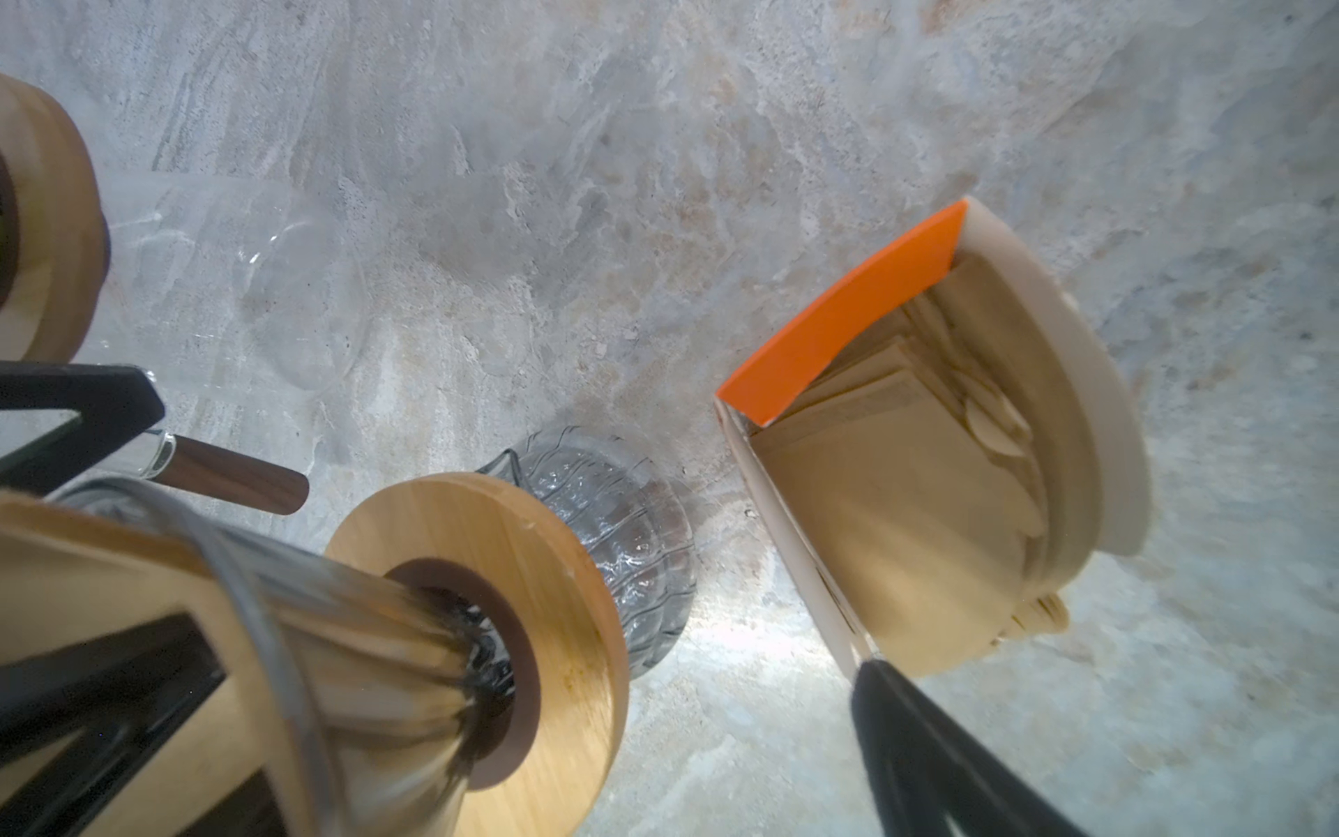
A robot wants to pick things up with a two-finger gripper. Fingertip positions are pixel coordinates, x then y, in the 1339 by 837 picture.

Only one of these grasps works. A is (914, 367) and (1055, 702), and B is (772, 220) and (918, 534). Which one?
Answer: B

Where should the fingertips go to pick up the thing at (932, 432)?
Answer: [[714, 448], [1000, 218]]

